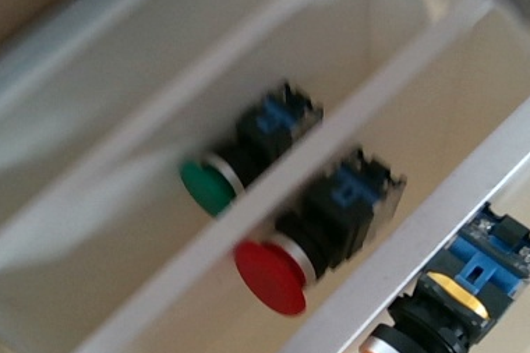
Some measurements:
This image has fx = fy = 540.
How long is the red button located at (x=268, y=274) from one end to the other? Measure in inches. Leave out the unit.
1.5
Of the red button located at (x=268, y=274) and the green button located at (x=207, y=184), which is a longer way from the camera?
green button
